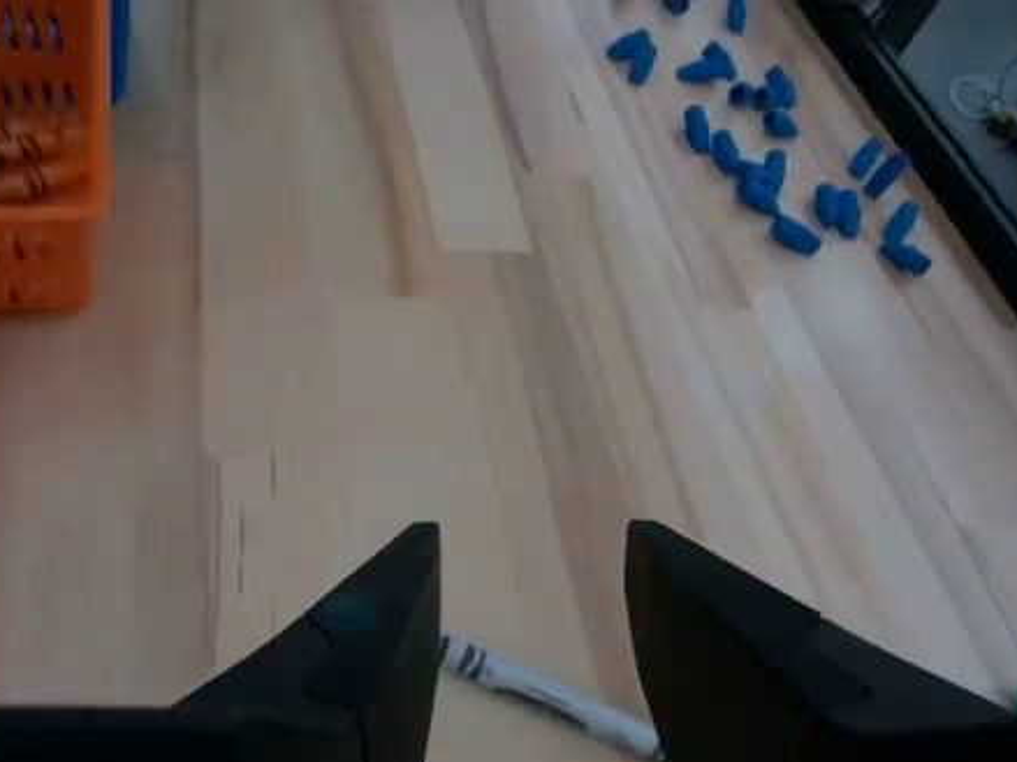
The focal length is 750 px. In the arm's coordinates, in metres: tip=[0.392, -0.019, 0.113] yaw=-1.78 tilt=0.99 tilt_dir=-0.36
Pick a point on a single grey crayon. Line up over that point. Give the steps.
Single grey crayon: at (545, 693)
Spot straight below the gripper: (397, 733)
Error right in the picture ~ 0.042 m
Error up in the picture ~ 0.012 m
Picture right, in the arm's axes = (cos(yaw), sin(yaw)) = (cos(-1.78), sin(-1.78)) = (-0.208, -0.978)
Picture up, in the arm's axes = (-sin(yaw), cos(yaw)) = (0.978, -0.208)
Move = error right * picture right + error up * picture up = 0.042 * (-0.208, -0.978) + 0.012 * (0.978, -0.208) = (0.003, -0.044) m
Goal = tip + move = (0.392, -0.019) + (0.003, -0.044) = (0.395, -0.063) m
Distance to move = sqrt(0.003**2 + (-0.044)**2) = 0.044 m
Lined up before moving (within 0.02 m)? 0.044 >= 0.02, so no
